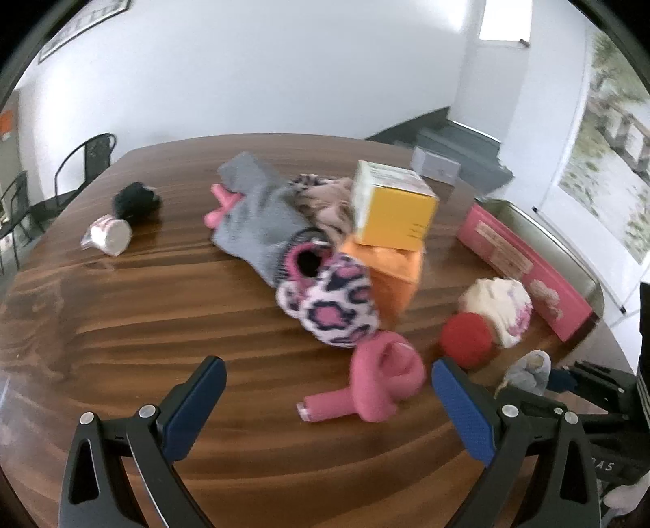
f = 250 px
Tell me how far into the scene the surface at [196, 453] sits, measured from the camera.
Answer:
About 3.9 inches
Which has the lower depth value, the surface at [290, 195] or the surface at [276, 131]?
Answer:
The surface at [290, 195]
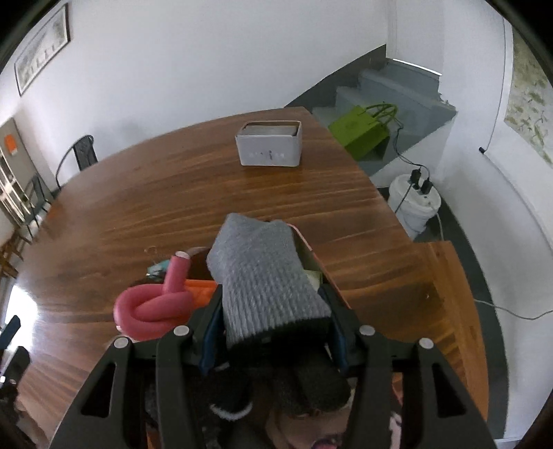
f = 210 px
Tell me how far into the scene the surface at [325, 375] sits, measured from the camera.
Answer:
About 2.8 inches
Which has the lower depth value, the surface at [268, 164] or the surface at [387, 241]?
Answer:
The surface at [387, 241]
